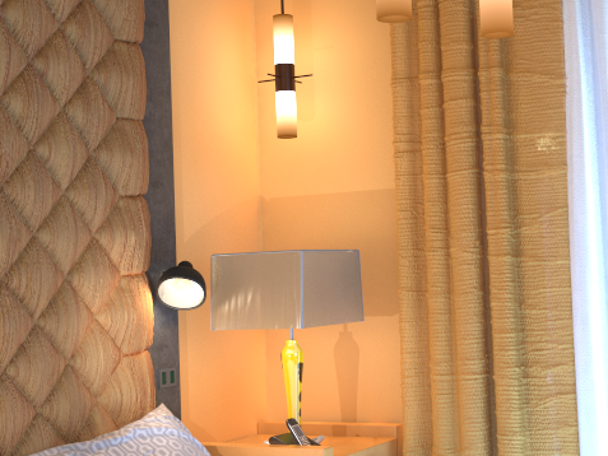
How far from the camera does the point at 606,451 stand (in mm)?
4223

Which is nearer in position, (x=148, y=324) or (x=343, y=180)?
(x=148, y=324)

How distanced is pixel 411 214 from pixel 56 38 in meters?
1.55

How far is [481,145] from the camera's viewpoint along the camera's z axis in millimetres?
4502

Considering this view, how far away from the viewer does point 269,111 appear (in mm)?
5185

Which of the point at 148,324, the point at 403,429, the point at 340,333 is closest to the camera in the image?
the point at 148,324

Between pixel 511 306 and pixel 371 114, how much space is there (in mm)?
1105

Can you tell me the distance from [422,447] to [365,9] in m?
1.90

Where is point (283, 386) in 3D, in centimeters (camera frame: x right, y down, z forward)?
(-9, 71, 512)

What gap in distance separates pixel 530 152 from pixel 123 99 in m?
1.57

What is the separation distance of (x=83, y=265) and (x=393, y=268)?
140cm

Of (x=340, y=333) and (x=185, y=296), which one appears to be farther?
(x=340, y=333)

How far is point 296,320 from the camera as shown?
4.27m

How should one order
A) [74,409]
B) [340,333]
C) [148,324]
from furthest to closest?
[340,333] > [148,324] > [74,409]

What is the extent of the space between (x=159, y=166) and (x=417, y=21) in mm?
1211

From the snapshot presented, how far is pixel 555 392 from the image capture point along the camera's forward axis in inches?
170

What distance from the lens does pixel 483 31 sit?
296 centimetres

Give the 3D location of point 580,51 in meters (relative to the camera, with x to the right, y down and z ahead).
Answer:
(1.07, -0.68, 4.29)

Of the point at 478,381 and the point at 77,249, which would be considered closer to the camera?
the point at 77,249

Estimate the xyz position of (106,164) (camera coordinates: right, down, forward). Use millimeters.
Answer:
(-715, -231, 4195)

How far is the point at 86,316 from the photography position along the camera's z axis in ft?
13.2

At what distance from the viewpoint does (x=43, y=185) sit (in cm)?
389

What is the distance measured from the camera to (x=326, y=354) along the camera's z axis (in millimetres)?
5011
